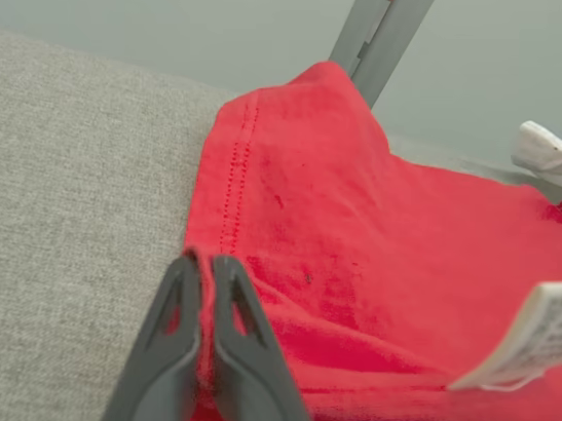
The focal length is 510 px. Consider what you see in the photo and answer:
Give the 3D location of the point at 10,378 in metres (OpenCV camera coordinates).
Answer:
(-0.063, 0.040, 0.107)

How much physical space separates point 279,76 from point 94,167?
432 mm

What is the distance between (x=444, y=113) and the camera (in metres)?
0.649

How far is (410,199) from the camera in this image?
0.240 metres

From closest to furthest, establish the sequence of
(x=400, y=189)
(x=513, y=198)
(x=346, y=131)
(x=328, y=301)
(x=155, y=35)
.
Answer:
(x=328, y=301) < (x=346, y=131) < (x=400, y=189) < (x=513, y=198) < (x=155, y=35)

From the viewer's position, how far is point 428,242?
0.215 meters

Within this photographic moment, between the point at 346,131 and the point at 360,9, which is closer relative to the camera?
the point at 346,131

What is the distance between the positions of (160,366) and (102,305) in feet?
0.221

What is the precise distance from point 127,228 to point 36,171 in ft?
0.133

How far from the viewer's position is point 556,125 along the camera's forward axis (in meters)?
0.681

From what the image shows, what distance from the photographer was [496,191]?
28.2cm

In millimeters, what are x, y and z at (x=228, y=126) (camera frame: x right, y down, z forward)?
(-21, -35, 207)

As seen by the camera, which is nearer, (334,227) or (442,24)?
(334,227)

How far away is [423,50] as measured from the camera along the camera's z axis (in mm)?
596

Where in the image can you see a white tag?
[559,331]

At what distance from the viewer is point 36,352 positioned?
0.115 m

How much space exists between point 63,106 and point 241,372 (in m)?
0.171

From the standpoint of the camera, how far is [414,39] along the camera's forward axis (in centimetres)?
58.7
